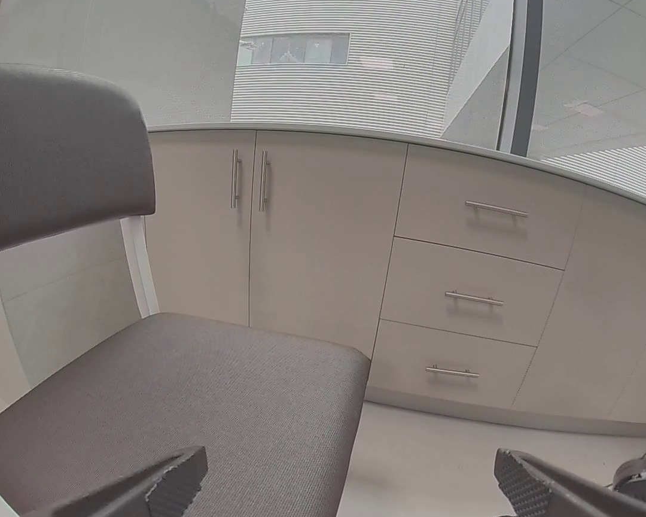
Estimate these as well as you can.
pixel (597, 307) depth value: 24.9 in.
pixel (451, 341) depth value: 29.9 in.
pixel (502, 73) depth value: 39.0 in.
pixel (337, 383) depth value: 13.5 in.
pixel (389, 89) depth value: 43.7 in.
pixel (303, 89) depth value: 46.9 in.
